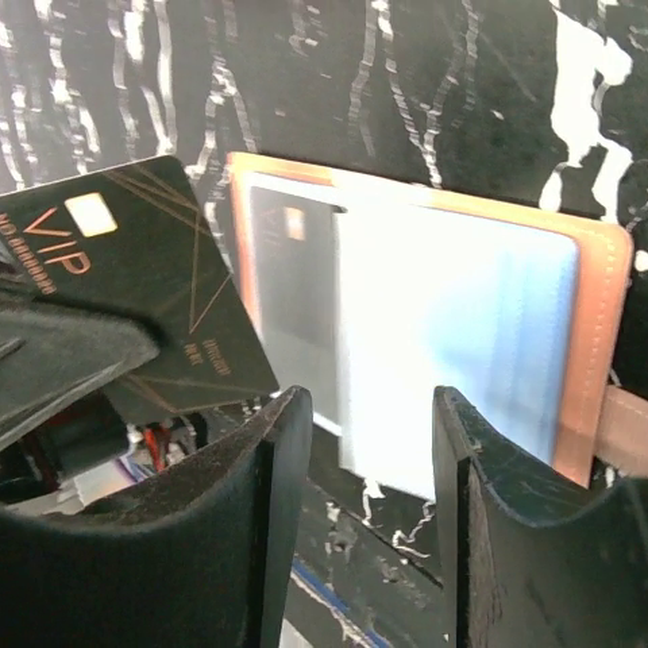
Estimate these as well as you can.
- How far left or right should I steer the arm to line up with the black VIP credit card at (104, 232)? Use cm.
- 7.1 cm to the left
- Along the line the hand is pointing, how far ahead of the fingertips does the black VIP credit card at (104, 232) lie? Use cm.
- 3.9 cm
